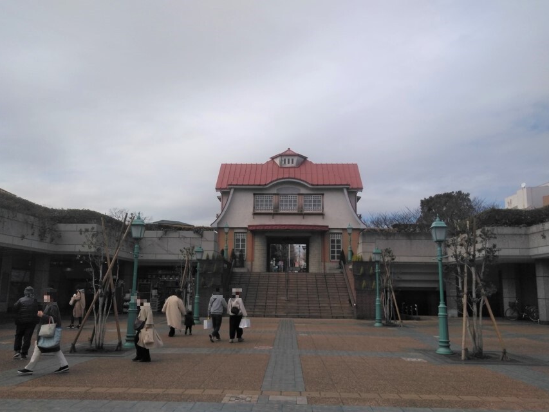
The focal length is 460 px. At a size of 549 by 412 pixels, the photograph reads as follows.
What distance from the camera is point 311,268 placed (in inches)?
1321

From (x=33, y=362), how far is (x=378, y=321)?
14444 mm

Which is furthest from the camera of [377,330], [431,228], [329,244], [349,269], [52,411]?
[329,244]

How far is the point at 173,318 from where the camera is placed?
1419 centimetres

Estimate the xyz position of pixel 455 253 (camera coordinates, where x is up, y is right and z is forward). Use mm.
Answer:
(-1235, 4652, 11781)

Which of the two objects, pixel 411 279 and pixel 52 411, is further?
pixel 411 279

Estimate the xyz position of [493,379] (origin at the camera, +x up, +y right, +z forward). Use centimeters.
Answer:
(-327, 413, 863)

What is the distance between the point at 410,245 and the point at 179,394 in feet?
75.0

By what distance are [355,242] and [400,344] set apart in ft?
67.3

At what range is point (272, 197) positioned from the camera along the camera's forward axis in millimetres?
34594

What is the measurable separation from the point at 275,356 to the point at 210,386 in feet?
11.3

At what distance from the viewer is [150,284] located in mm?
29976

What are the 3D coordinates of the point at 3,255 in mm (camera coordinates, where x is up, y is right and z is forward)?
(-2423, -13317, 22403)

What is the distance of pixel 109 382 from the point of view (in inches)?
312

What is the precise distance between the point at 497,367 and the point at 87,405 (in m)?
8.31

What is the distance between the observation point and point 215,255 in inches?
992

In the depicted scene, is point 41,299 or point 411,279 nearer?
point 41,299

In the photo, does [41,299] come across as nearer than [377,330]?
No

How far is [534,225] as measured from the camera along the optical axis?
21544mm

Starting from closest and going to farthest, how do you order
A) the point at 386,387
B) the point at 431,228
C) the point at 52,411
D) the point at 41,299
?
the point at 52,411, the point at 386,387, the point at 431,228, the point at 41,299

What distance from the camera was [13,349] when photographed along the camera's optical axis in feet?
37.4

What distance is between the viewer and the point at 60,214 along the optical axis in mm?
22901

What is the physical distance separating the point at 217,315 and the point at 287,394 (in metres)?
6.67
